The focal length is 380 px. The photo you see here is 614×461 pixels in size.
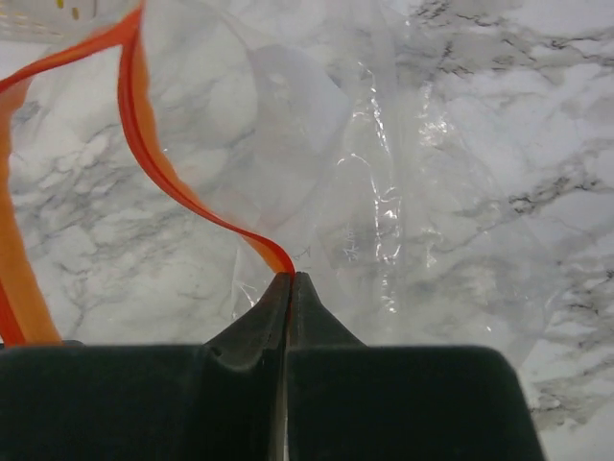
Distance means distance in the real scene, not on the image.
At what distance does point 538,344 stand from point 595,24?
229mm

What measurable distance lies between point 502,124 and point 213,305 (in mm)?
261

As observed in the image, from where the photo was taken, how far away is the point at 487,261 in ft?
0.912

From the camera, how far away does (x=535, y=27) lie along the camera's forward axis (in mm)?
263

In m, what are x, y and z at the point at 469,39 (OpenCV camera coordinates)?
(0.116, -0.139, 0.269)

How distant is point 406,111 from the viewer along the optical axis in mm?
278

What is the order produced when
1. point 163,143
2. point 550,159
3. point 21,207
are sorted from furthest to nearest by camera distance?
point 21,207, point 163,143, point 550,159

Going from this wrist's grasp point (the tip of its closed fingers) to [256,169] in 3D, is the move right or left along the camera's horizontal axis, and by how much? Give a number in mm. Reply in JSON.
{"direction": "left", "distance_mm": 35}

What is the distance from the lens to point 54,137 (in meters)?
0.316

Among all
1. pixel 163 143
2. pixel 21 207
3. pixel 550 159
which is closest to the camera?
pixel 550 159

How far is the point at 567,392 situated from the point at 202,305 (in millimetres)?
288

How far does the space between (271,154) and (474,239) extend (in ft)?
0.547

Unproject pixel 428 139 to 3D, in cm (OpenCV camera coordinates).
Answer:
(8.8, -6.9, 27.8)

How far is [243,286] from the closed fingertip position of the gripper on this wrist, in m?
0.164

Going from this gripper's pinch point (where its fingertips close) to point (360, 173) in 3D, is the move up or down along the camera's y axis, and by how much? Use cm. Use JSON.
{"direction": "up", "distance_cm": 6.4}

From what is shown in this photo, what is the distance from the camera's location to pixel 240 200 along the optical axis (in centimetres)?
29.9

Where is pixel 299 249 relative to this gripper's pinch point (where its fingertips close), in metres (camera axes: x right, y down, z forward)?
(-0.002, -0.007, 0.147)

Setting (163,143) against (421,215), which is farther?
(163,143)

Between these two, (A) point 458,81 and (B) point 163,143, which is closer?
(A) point 458,81

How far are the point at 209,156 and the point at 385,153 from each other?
137 mm

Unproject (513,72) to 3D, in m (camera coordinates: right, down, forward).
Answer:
(0.146, -0.115, 0.267)

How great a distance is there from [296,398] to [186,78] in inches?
12.38

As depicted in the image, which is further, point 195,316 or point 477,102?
point 195,316

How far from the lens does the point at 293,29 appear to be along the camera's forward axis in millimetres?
285

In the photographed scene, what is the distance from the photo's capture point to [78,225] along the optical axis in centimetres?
31.9

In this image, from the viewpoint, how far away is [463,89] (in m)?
0.272

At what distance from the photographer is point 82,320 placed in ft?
1.064
